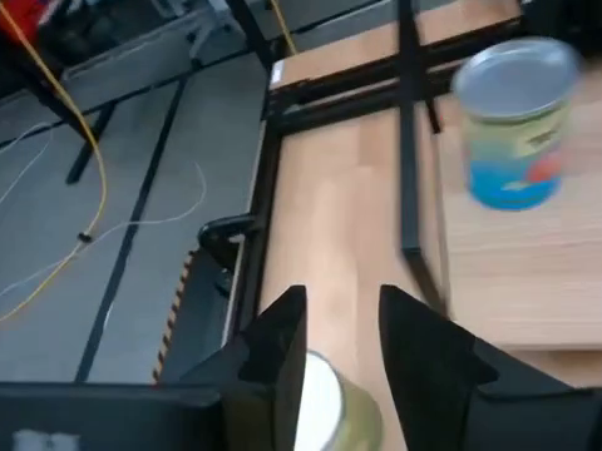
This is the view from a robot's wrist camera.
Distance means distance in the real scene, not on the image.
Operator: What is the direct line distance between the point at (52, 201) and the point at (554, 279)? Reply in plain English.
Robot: Best guess: 2.811 m.
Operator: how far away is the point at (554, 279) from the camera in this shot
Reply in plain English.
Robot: It's 0.266 m away.
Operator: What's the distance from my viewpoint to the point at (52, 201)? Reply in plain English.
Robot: Its depth is about 2.494 m.
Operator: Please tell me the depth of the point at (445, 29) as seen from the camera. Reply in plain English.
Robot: It's roughly 0.508 m from the lens.
